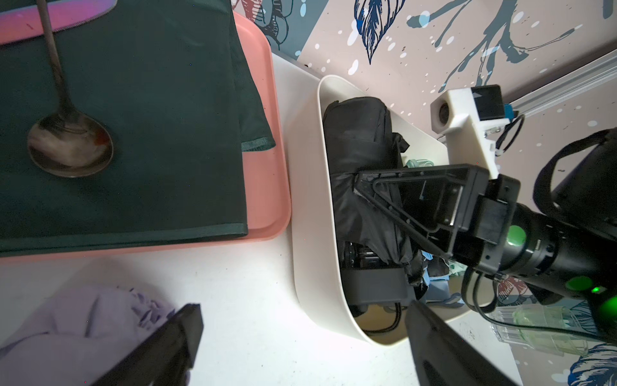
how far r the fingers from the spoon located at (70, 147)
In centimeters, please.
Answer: Something like 17.0 centimeters.
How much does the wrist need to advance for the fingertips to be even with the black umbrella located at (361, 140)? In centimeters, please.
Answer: Roughly 11.6 centimeters ahead of the tips.
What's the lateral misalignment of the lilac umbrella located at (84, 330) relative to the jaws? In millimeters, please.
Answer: That's 99 millimeters left.
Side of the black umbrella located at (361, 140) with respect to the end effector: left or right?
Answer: Pretty sure it's right.
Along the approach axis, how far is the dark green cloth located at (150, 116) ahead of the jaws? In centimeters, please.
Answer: 12.2 centimeters from the fingertips.
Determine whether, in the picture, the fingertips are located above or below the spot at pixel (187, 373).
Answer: In the picture, the fingertips are above the spot at pixel (187, 373).
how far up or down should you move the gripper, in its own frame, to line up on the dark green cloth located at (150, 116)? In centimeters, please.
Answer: Move 5.7 centimeters up.
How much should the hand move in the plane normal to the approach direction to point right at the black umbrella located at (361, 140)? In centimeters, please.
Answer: It's 4.7 centimeters right and 4.0 centimeters up.
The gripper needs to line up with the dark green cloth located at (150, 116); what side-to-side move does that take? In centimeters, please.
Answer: 12.7 centimeters left.
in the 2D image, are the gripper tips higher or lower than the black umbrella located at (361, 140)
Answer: The gripper tips are lower in the 2D image.
